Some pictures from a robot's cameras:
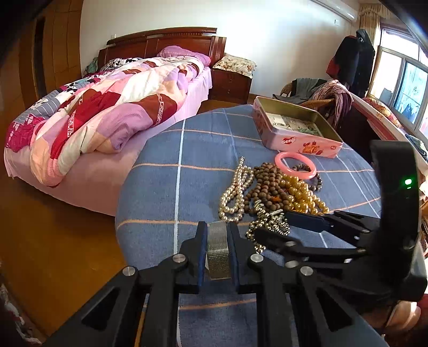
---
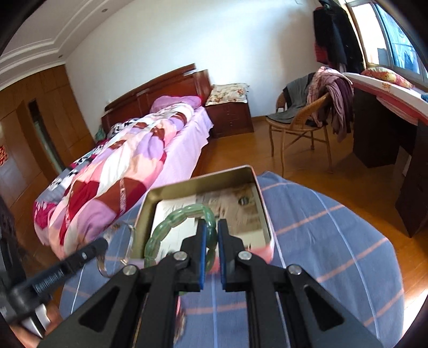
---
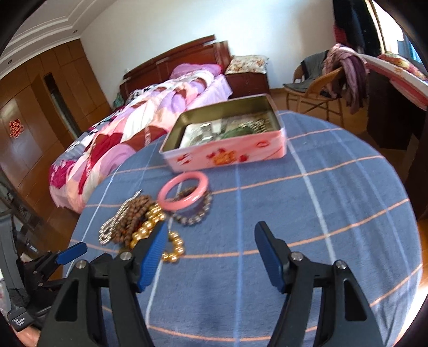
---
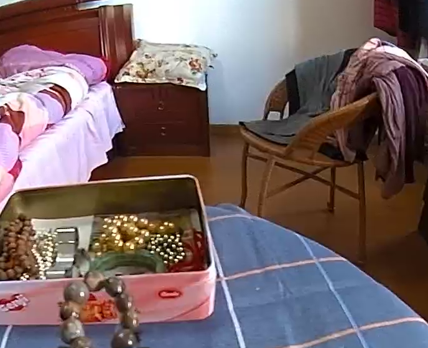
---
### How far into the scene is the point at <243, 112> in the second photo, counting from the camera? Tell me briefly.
About 183.0 centimeters.

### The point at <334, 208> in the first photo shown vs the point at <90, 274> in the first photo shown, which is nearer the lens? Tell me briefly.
The point at <334, 208> in the first photo shown.

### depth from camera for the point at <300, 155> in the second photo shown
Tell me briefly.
Close to 131.2 centimeters.

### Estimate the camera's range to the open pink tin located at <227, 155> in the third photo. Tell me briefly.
Maybe 24.1 centimeters.

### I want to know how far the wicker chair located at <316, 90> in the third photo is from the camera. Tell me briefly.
Roughly 75.4 centimeters from the viewpoint.

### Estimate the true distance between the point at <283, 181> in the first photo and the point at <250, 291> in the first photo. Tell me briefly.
approx 19.1 centimeters

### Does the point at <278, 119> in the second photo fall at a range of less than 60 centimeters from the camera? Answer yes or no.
no

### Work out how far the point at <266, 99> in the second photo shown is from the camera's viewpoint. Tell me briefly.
I'd say 199.8 centimeters.

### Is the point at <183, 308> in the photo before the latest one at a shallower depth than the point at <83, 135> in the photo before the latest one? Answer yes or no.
yes

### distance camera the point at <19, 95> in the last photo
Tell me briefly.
Close to 123.4 centimeters.

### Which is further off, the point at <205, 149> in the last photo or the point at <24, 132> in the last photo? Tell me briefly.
The point at <205, 149> in the last photo, it's more distant.

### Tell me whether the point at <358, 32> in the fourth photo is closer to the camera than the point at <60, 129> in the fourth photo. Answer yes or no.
no

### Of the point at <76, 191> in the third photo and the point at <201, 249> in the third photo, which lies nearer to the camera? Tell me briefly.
I'd say the point at <201, 249> in the third photo.

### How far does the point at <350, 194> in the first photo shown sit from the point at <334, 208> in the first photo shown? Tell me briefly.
Roughly 7.5 centimeters in a straight line.

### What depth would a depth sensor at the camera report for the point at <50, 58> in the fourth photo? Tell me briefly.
It's 194.6 centimeters away.

